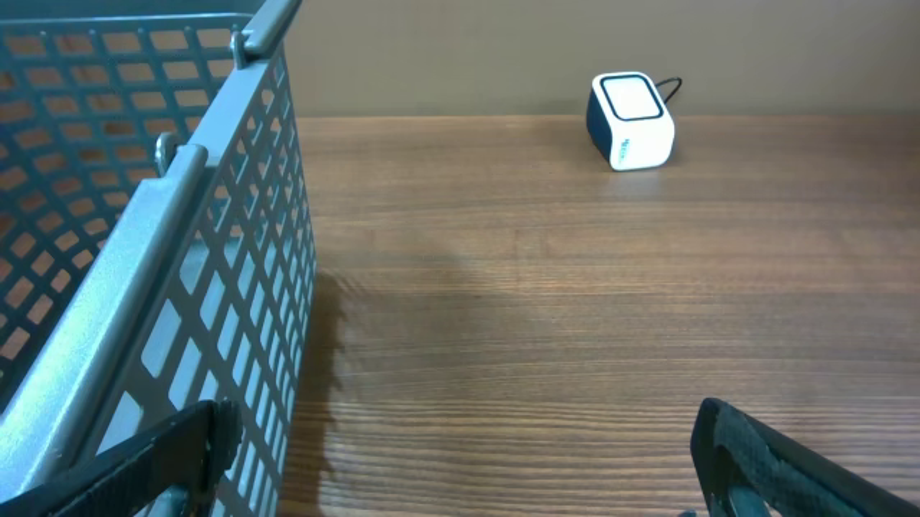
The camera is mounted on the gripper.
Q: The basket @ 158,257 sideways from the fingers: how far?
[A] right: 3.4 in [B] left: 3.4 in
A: B
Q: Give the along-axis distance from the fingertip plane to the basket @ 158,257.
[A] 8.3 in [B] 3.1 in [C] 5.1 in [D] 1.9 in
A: D
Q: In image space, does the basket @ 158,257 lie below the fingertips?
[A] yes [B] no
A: B
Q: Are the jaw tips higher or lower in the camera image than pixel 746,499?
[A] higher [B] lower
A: A
